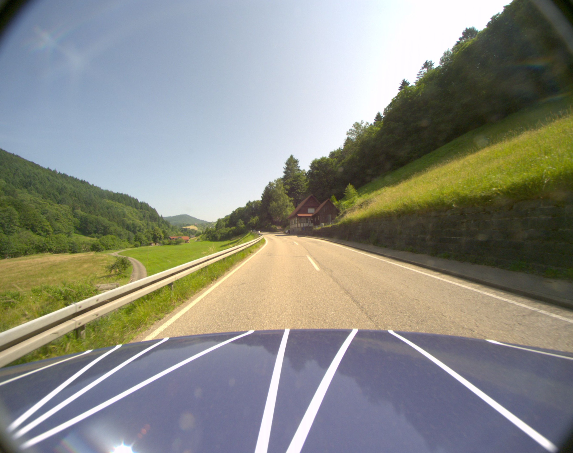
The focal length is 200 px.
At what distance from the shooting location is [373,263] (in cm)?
873

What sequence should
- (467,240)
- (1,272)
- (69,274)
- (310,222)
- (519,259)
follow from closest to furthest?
(519,259) < (467,240) < (310,222) < (69,274) < (1,272)

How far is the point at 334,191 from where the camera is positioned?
62.5 meters

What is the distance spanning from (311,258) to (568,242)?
8.22m

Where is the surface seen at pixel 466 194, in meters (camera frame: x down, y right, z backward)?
(-1.29, 6.76, -7.59)

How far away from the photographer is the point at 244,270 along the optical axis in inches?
331

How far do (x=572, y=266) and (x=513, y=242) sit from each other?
4.34ft

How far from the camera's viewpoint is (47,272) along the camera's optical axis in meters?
51.3

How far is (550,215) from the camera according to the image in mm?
5055

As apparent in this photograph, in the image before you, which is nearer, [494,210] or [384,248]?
[494,210]

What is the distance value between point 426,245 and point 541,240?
420 cm

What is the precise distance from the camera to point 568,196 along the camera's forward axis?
475 cm

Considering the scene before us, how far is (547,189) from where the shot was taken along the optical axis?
524 centimetres

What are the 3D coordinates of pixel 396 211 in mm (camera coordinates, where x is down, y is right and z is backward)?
(-1018, 6572, -12181)

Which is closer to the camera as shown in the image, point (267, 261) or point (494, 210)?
point (494, 210)

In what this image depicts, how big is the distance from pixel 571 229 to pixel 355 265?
18.4 feet

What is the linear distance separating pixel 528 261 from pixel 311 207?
40.3m

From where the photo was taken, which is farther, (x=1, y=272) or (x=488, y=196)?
(x=1, y=272)

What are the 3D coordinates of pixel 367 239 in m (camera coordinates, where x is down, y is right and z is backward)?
(0.86, 6.32, -16.00)

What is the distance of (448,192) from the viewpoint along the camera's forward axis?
8.97m

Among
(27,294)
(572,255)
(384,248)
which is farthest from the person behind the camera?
(27,294)

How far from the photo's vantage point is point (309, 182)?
6509cm

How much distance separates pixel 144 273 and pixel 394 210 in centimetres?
5395
